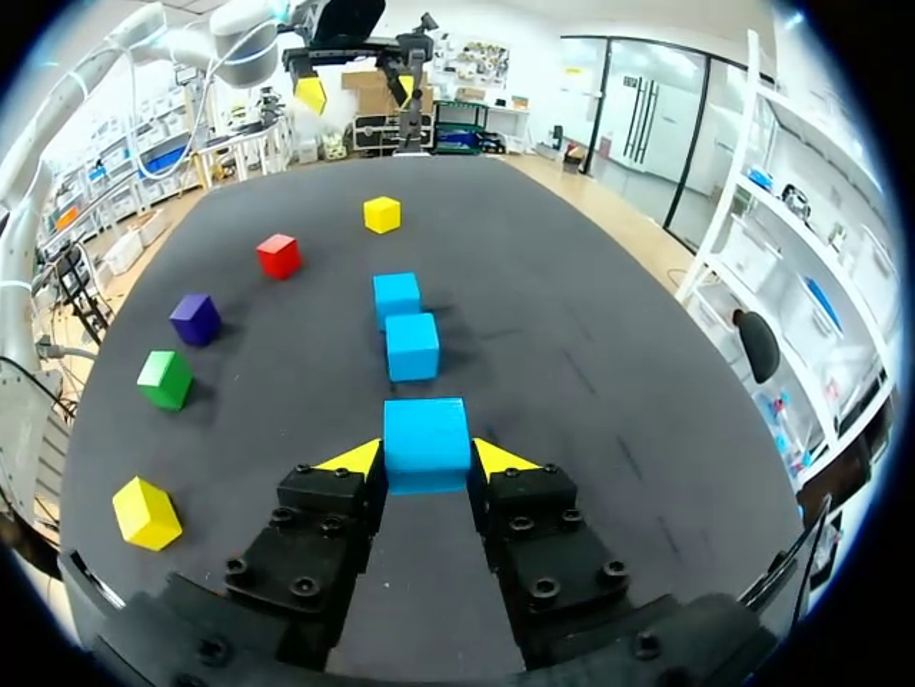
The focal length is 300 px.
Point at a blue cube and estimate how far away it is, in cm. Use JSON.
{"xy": [426, 435], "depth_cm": 9.9}
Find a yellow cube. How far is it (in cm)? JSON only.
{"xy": [382, 211], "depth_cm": 30.3}
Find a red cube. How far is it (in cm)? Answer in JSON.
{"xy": [278, 254], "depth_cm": 23.9}
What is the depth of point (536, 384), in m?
0.19
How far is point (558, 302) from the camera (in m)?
0.26
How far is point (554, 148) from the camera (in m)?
3.84
